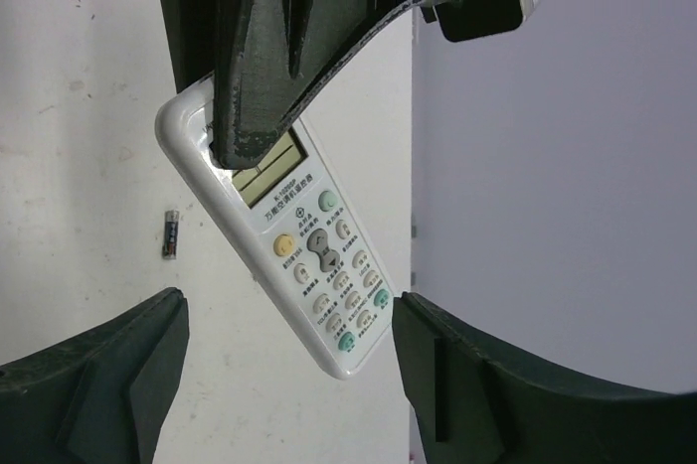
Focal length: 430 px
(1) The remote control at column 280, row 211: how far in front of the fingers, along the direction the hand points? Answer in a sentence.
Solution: Counting only the direction the gripper points, the remote control at column 280, row 211 is ahead of the jaw tips by 0.018 m.
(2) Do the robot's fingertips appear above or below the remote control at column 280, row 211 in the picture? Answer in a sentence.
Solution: The robot's fingertips appear below the remote control at column 280, row 211 in the picture.
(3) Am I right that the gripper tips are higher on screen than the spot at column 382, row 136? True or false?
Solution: False.
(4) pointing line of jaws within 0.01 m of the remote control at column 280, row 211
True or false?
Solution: false
